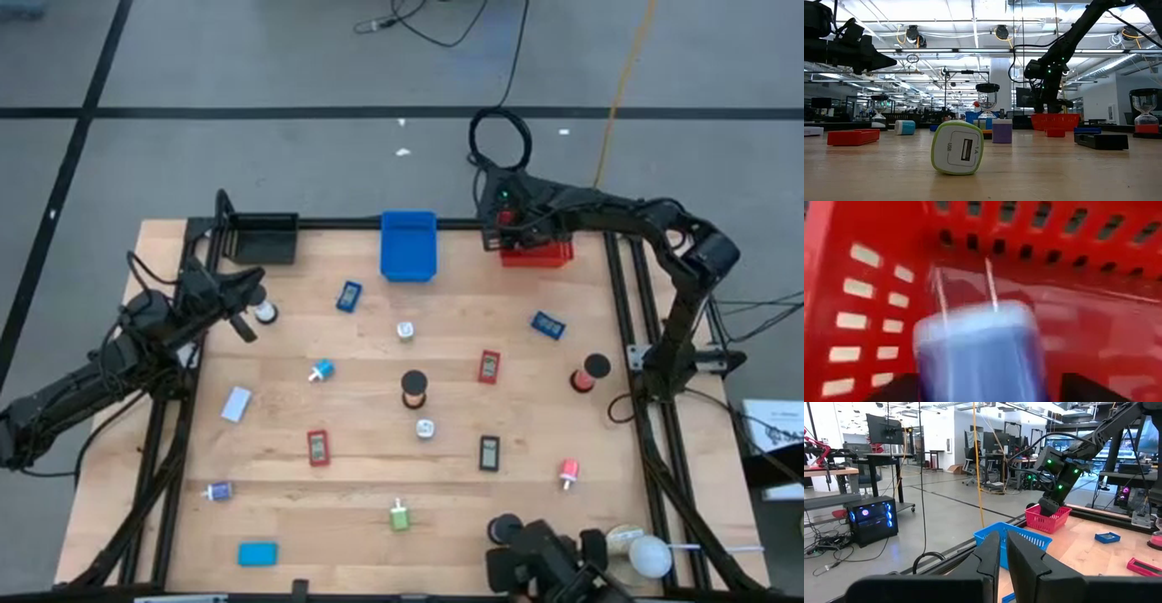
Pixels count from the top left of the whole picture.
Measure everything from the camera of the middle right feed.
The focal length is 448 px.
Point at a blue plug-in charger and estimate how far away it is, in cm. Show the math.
Location: (986, 387)
Endpoints: (921, 379), (1043, 358)
Apparent size = sqrt((1043 - 921)**2 + (379 - 358)**2) = 124 px
Physical size ~ 2.8 cm
Depth = focal length * physical size / apparent size = 448 * 2.8 / 124 = 10.1 cm
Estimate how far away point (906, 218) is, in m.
0.106
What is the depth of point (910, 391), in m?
0.093
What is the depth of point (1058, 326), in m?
0.127
